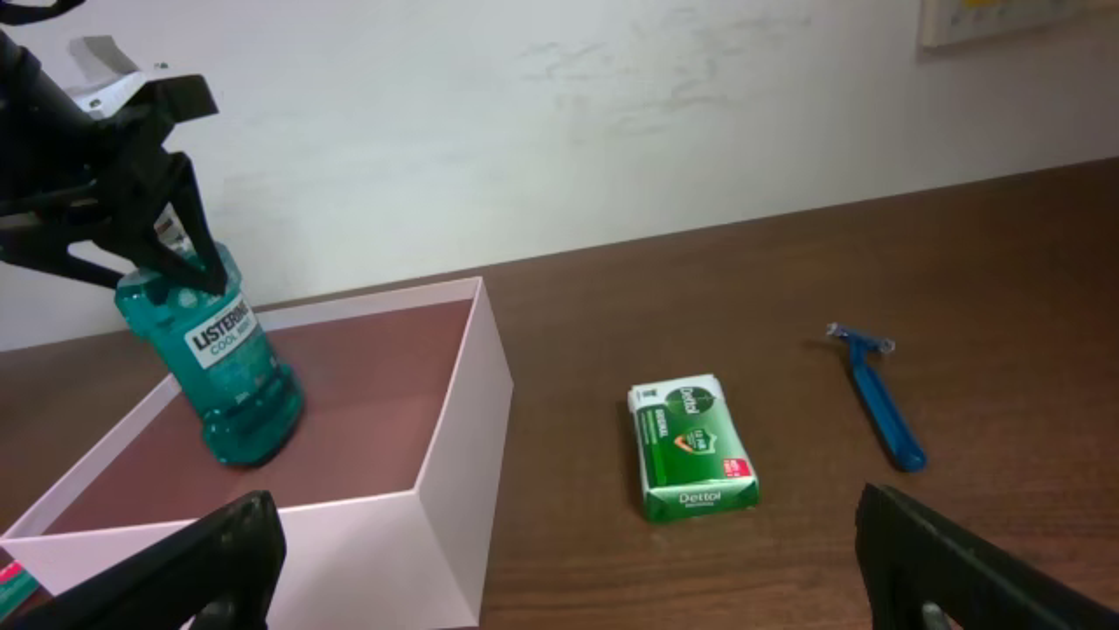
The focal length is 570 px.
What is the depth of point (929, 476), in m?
0.288
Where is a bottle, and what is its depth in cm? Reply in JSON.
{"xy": [200, 326], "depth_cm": 32.9}
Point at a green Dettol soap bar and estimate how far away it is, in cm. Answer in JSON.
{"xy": [696, 469], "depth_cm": 28.8}
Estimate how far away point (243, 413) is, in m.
0.356
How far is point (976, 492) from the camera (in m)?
0.275
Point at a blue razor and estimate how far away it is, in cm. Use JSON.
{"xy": [906, 454], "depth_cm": 29.3}
